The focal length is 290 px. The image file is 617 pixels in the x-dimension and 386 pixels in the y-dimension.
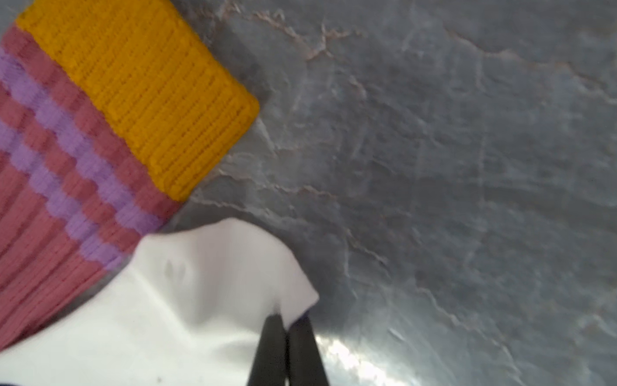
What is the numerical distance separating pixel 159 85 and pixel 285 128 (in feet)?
0.13

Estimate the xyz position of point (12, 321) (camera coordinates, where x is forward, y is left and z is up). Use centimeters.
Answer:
(10.2, 11.0, -4.5)

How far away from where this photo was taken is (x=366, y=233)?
96 mm

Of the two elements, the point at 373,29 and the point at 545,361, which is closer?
the point at 373,29

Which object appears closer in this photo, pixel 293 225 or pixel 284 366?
pixel 284 366

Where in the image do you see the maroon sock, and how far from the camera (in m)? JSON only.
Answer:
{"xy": [5, 202], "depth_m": 0.093}

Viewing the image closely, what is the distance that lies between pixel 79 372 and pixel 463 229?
145 mm

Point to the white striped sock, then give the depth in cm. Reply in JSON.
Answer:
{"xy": [127, 339], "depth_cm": 10.6}

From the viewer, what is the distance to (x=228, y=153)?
0.304 ft

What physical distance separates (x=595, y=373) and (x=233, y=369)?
11.2cm

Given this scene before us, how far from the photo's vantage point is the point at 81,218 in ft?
0.30

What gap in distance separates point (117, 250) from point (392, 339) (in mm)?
96

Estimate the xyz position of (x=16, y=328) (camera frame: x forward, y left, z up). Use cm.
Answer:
(10.3, 10.9, -4.7)

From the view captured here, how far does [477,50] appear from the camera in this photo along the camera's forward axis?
8.3cm

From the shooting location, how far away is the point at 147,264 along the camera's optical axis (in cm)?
9.5

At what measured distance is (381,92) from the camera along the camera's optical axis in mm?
86

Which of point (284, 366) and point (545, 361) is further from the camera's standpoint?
point (545, 361)

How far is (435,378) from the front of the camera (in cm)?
10.6

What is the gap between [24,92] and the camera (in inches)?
3.25
